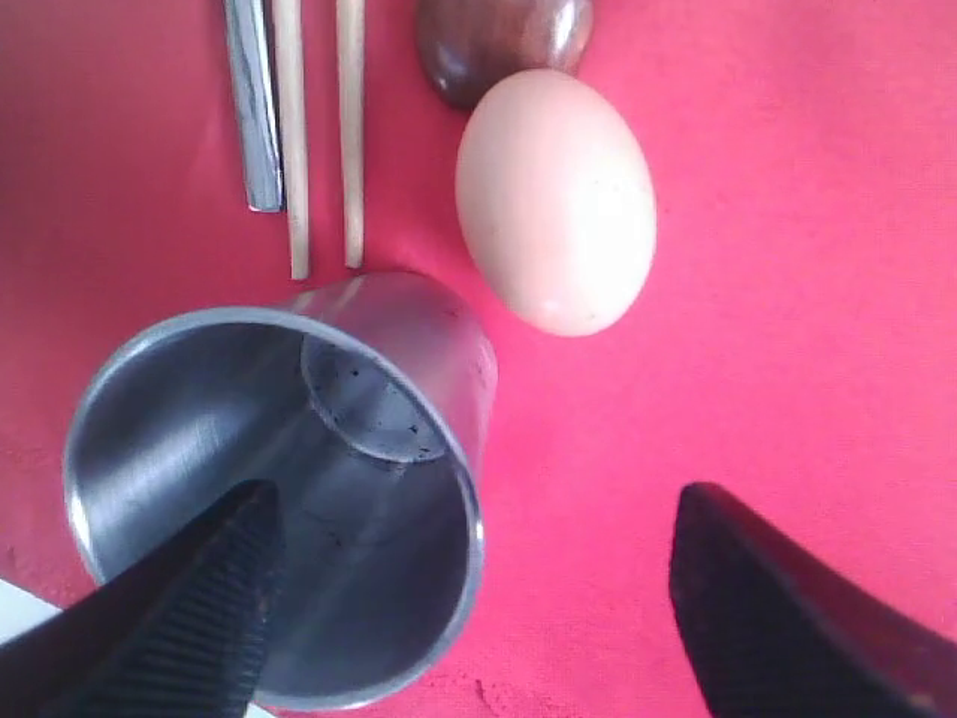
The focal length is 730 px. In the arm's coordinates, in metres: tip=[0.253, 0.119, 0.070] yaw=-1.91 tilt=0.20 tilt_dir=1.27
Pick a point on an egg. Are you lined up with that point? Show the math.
Egg: pixel (554, 180)
Spot straight below the gripper: (485, 534)
Error right in the picture ≈ 0.004 m
Error up in the picture ≈ 0.050 m
Picture right, in the arm's axes = (cos(yaw), sin(yaw)) = (cos(-1.91), sin(-1.91)) = (-0.333, -0.943)
Picture up, in the arm's axes = (-sin(yaw), cos(yaw)) = (0.943, -0.333)
Move = error right × picture right + error up × picture up = 0.004 × (-0.333, -0.943) + 0.050 × (0.943, -0.333) = (0.046, -0.020) m
New position = tip + move = (0.253, 0.119) + (0.046, -0.020) = (0.299, 0.099) m
Length of the move = √(0.046² + (-0.020)²) = 0.050 m
Lined up (within 0.02 m)? 0.050 ≥ 0.02, so no
